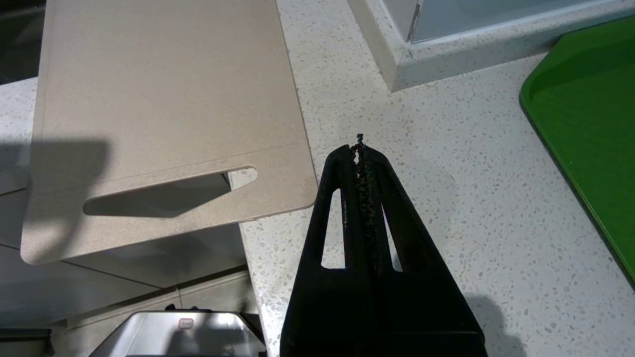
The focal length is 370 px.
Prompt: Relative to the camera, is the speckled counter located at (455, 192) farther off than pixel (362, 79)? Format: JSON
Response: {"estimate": false}

